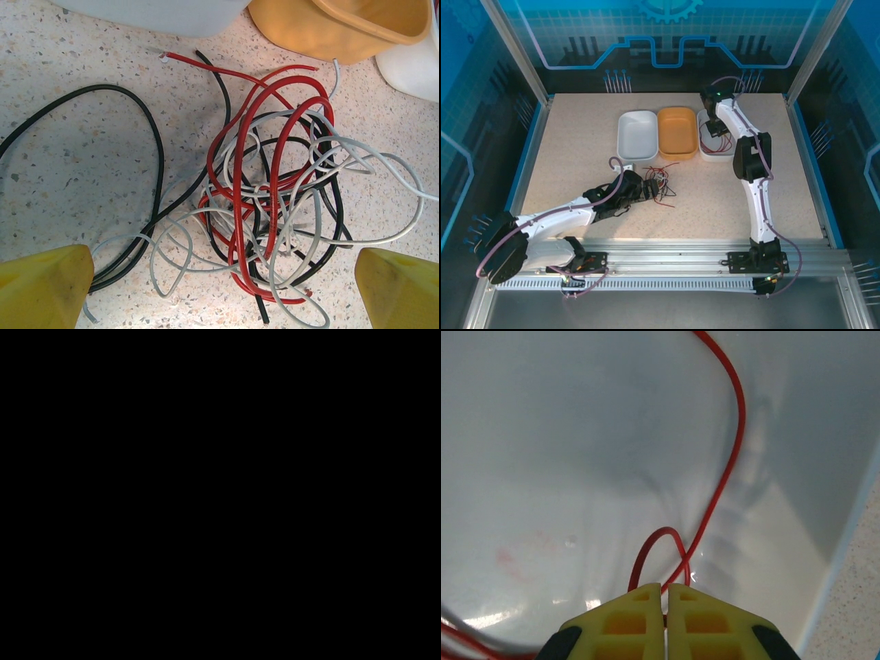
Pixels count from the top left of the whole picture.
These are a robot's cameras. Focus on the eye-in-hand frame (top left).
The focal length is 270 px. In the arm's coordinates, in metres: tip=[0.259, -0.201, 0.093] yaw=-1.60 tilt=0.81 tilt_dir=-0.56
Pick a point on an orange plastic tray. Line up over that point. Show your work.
Orange plastic tray: at (343, 27)
Where the gripper would land: (161, 242)
Offset right in the image ≈ 0.108 m
Offset up in the image ≈ 0.147 m
Image right, in the arm's axes = (cos(yaw), sin(yaw)) = (cos(-1.60), sin(-1.60)) = (-0.029, -1.000)
Image up, in the arm's axes = (-sin(yaw), cos(yaw)) = (1.000, -0.029)
Move = offset right × image right + offset up × image up = 0.108 × (-0.029, -1.000) + 0.147 × (1.000, -0.029) = (0.144, -0.112) m
Goal = tip + move = (0.259, -0.201) + (0.144, -0.112) = (0.403, -0.313) m
Length of the move = √(0.144² + (-0.112)²) = 0.182 m
Lined up before the move (within 0.02 m)? 0.182 ≥ 0.02, so no
